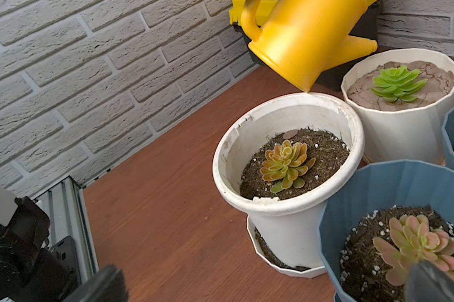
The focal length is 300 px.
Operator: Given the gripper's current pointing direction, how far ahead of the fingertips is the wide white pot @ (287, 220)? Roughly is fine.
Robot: around 15cm
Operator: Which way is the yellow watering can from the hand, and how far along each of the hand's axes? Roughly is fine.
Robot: right: 4cm, up: 1cm, forward: 26cm
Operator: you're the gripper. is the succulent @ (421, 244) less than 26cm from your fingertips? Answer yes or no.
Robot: yes
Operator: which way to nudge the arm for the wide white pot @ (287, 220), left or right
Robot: right
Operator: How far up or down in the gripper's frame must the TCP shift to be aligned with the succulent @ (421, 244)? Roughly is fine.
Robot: down: 10cm
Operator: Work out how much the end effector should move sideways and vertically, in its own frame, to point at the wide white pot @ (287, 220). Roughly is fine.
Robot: right: 2cm, down: 13cm
